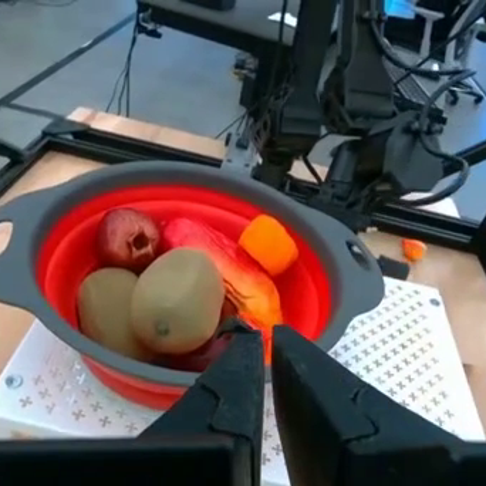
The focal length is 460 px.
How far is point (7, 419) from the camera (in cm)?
25.8
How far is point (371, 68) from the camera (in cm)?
49.2
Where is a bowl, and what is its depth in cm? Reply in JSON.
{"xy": [29, 276], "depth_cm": 23.1}
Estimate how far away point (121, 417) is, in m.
0.27
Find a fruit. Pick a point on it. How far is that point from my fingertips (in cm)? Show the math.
Where the fingertips would meet: pixel (264, 341), depth ≈ 11.0 cm
Fruit: pixel (178, 296), depth ≈ 23.4 cm
Ahead = object depth - fingertip depth = 23.4 - 11.0 = 12.4 cm
Right of the fingertips ≈ -3.2 cm
Down from the fingertips ≈ -0.1 cm
Total distance = sqrt(ahead^2 + right^2 + down^2) = sqrt(12.4^2 + (-3.2)^2 + (-0.1)^2) = 12.8 cm
